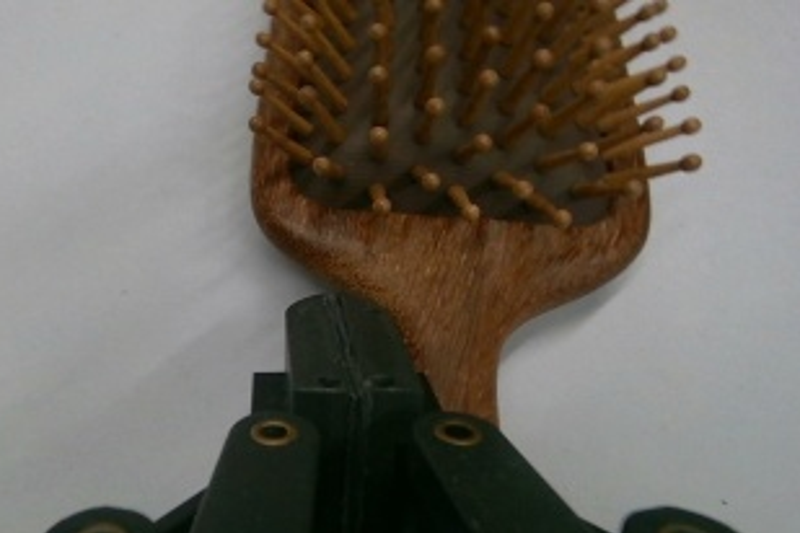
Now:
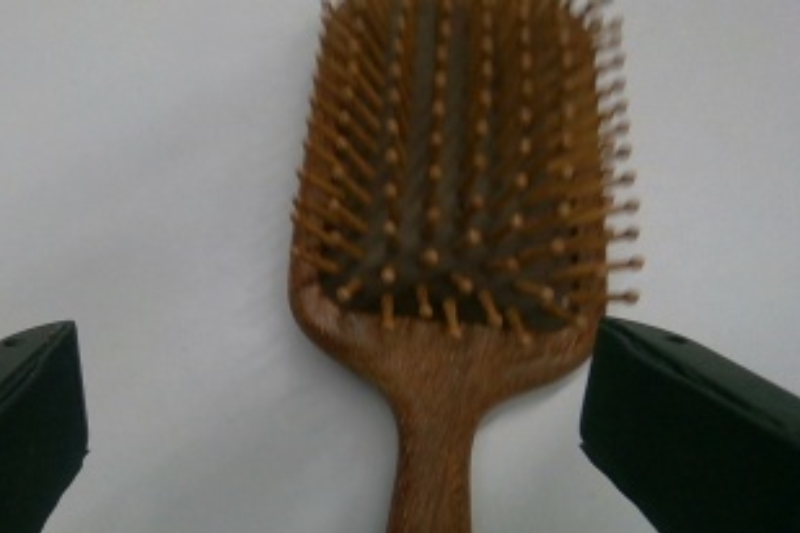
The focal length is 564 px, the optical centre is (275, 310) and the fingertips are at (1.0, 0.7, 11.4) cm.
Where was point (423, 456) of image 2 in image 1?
[436, 381]
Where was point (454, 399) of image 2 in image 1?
[471, 309]
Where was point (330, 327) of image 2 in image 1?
[304, 229]
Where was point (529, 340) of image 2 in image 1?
[560, 235]
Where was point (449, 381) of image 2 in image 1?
[462, 287]
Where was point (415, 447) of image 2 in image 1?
[425, 371]
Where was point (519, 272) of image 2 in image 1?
[543, 147]
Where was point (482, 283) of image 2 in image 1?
[498, 162]
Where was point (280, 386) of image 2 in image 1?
[242, 325]
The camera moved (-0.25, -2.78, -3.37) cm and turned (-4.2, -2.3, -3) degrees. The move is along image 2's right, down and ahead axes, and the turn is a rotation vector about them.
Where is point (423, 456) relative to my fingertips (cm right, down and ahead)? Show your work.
Match in image 1: (436, 381)
Lens distortion: small
With the camera's turn undone = (436, 381) rotated by (4.2, 2.3, 3) degrees = (457, 349)
Parallax in y = 349 - 456 = -107 px
Pixels from centre = 349 - 310 = 39 px
Depth = (focal length · move down - pixels from centre · move ahead) / parallax = (564 · (-2.78) - 39 · (-3.37)) / (-107) = (-1567.92 - (-131.43)) / (-107) = -1436.49 / (-107) = 13.4 cm
Right of the camera = (x - centre x) · depth / focal length = (423 - 275) · 13.4 / 564 = 3.5 cm
Down from the camera = (y - centre y) · depth / focal length = (456 - 310) · 13.4 / 564 = 3.5 cm
Offset = (right, down, depth) - fingertips = (3.5, 3.5, 13.4) - (1.0, 0.7, 11.4) = (2.5, 2.8, 2.0) cm
Is that point where the fingertips would close? no
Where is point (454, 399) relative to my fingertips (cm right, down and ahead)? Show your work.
Match in image 1: (471, 309)
Lens distortion: small
With the camera's turn undone = (471, 309) rotated by (4.2, 2.3, 3) degrees = (498, 278)
Parallax in y = 278 - 399 = -121 px
Pixels from centre = 278 - 310 = -32 px
Depth = (focal length · move down - pixels from centre · move ahead) / parallax = (564 · (-2.78) - (-32) · (-3.37)) / (-121) = (-1567.92 - 107.84) / (-121) = -1675.76 / (-121) = 13.8 cm
Right of the camera = (x - centre x) · depth / focal length = (454 - 275) · 13.8 / 564 = 4.4 cm
Down from the camera = (y - centre y) · depth / focal length = (399 - 310) · 13.8 / 564 = 2.2 cm
Offset = (right, down, depth) - fingertips = (4.4, 2.2, 13.8) - (1.0, 0.7, 11.4) = (3.4, 1.5, 2.4) cm
Is that point where the fingertips would close? no
